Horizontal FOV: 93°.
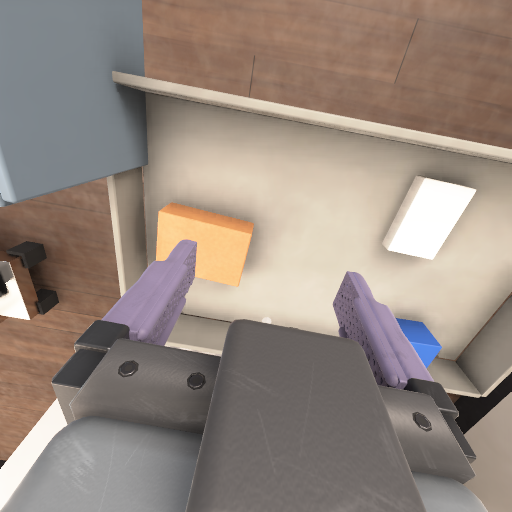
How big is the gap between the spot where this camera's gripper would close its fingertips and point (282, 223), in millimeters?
167

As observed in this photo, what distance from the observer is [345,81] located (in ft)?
2.28

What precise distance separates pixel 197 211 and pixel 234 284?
104mm

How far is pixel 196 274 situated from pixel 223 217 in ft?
0.27

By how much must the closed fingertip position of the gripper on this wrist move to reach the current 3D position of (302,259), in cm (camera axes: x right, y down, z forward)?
(5.7, -0.7, 17.8)

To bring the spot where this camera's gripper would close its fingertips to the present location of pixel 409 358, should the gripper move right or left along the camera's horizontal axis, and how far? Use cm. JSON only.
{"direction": "right", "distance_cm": 5.3}

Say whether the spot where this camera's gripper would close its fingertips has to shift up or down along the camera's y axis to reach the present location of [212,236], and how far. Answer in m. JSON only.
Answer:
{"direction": "up", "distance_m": 0.035}

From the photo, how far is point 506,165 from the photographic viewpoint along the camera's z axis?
26.6 cm

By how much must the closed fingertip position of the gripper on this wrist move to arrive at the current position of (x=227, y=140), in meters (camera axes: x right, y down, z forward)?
(-0.040, -0.142, 0.114)

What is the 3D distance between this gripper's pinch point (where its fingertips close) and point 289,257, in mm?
182

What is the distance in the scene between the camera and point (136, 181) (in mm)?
283

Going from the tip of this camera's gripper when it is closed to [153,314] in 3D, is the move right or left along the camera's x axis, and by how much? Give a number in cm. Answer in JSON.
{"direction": "left", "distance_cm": 4.8}

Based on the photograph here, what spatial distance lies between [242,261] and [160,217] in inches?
4.25

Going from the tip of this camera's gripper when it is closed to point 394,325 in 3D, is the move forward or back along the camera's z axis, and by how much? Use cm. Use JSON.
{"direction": "back", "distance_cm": 4.5}

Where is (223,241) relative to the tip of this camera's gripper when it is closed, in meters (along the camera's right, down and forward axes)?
(-0.047, -0.029, 0.128)

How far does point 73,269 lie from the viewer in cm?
106.4

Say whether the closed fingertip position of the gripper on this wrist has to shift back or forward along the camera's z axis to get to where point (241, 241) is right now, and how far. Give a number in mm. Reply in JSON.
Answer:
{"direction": "forward", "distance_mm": 127}

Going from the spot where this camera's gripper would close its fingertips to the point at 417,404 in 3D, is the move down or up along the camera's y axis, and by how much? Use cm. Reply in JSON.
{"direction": "down", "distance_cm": 3.0}

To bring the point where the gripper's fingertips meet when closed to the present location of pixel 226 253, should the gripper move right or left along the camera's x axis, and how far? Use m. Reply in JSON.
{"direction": "left", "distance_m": 0.044}

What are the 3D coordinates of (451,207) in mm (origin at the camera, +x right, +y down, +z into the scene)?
(220, -55, 271)
